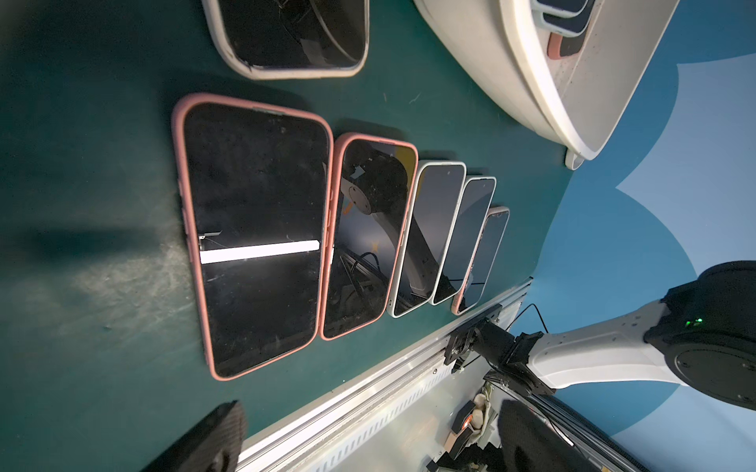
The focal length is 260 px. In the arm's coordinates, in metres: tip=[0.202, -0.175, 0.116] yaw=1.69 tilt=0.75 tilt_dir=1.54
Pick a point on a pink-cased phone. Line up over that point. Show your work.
Pink-cased phone: pixel (195, 99)
Where the gripper would land: (261, 277)
Error right in the image ≈ -0.006 m
Error up in the image ≈ 0.087 m
Image right, in the arm's axes = (cos(yaw), sin(yaw)) = (cos(1.69), sin(1.69)) = (-0.119, 0.993)
Image up, in the arm's axes = (-sin(yaw), cos(yaw)) = (-0.993, -0.119)
Move = error right * image right + error up * image up = -0.006 * (-0.119, 0.993) + 0.087 * (-0.993, -0.119) = (-0.086, -0.016) m
Goal = tip + move = (0.202, -0.175) + (-0.086, -0.016) = (0.116, -0.191) m
Distance to move = sqrt((-0.086)^2 + (-0.016)^2) = 0.087 m
Lined up before moving (within 0.02 m)? 0.087 >= 0.02, so no
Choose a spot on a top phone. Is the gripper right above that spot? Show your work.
Top phone: pixel (253, 151)
Where the gripper would land: (261, 277)
Error right in the image ≈ 0.011 m (measured parallel to the ground, though from here the point appears left of the landing spot)
Error up in the image ≈ 0.065 m
Image right, in the arm's axes = (cos(yaw), sin(yaw)) = (cos(1.69), sin(1.69)) = (-0.119, 0.993)
Image up, in the arm's axes = (-sin(yaw), cos(yaw)) = (-0.993, -0.119)
Move = error right * image right + error up * image up = 0.011 * (-0.119, 0.993) + 0.065 * (-0.993, -0.119) = (-0.066, 0.003) m
Goal = tip + move = (0.202, -0.175) + (-0.066, 0.003) = (0.136, -0.172) m
Distance to move = sqrt((-0.066)^2 + 0.003^2) = 0.066 m
Lined up (within 0.02 m)? 0.066 >= 0.02, so no
